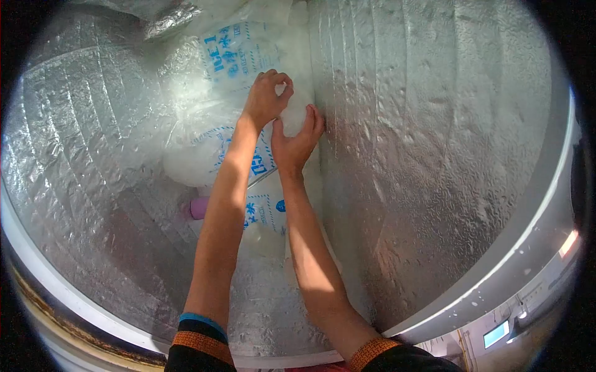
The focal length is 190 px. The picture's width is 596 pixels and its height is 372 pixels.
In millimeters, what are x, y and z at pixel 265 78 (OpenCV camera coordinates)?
(-60, -224, 347)

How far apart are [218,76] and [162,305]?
58.7 centimetres

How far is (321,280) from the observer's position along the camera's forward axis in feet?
0.968

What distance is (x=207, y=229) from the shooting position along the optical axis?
0.281 meters

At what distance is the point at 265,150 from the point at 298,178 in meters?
0.093

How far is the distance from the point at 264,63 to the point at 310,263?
48.5 centimetres

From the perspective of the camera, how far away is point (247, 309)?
18.86 inches

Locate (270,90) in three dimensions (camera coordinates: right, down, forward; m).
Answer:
(-0.047, -0.191, 0.341)

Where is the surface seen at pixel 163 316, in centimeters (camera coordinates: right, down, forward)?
(-27.4, 27.3, 26.0)

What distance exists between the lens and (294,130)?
37.7cm

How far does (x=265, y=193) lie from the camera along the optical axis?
569 mm

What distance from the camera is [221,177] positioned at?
0.301 m

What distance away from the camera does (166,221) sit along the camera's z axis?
1.243ft

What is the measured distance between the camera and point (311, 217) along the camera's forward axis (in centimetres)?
35.9

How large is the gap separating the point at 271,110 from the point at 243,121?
57mm

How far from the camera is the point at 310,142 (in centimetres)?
39.0
